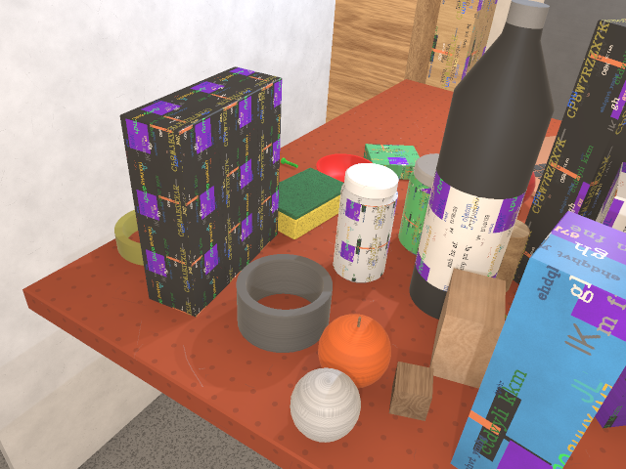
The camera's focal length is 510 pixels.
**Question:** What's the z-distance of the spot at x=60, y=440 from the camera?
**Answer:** 99.6 cm.

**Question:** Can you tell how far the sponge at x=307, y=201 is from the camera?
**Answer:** 64.8 cm.

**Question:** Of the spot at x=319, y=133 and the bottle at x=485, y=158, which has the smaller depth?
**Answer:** The bottle at x=485, y=158.

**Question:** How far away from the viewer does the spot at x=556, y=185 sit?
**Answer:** 51.6 cm.

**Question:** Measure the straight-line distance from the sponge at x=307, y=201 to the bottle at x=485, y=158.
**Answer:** 27.2 cm.

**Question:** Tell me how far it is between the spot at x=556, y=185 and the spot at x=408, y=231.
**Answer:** 17.8 cm.

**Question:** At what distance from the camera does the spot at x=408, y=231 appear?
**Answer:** 61.7 cm.

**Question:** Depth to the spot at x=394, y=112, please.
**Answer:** 103.3 cm.

